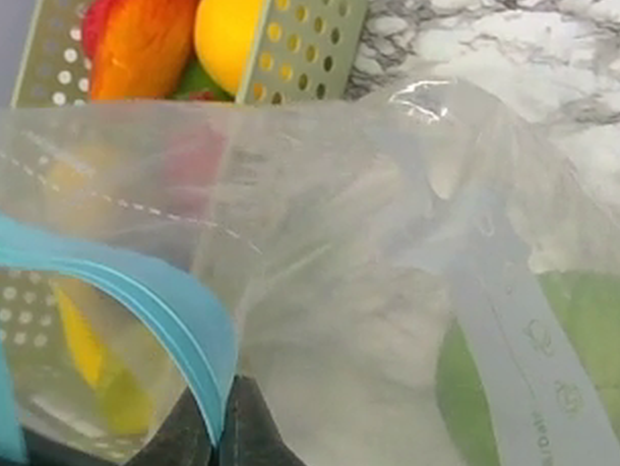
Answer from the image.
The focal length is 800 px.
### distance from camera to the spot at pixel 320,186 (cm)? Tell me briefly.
The spot at pixel 320,186 has a depth from the camera of 40.0 cm.

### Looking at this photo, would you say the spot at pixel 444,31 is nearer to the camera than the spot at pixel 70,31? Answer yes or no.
Yes

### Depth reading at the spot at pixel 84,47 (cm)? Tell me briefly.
Relative to the camera, the spot at pixel 84,47 sits at a depth of 51.3 cm.

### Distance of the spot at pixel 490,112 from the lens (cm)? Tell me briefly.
The depth of the spot at pixel 490,112 is 38.8 cm.

